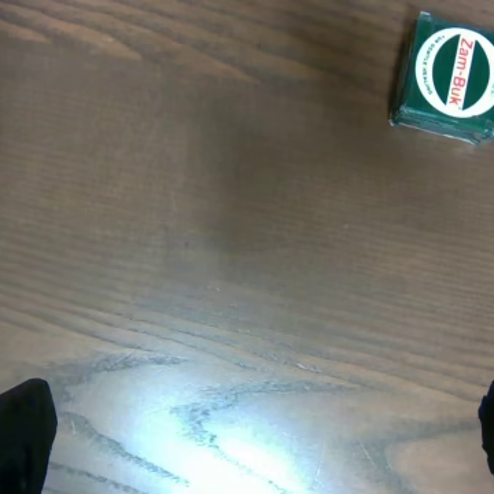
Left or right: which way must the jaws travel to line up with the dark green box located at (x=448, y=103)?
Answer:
Right.
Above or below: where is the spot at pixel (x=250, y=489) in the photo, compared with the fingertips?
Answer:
Below.
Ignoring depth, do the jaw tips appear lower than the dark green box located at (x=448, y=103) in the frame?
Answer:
Yes.
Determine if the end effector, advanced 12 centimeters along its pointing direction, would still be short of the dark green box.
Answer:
Yes.
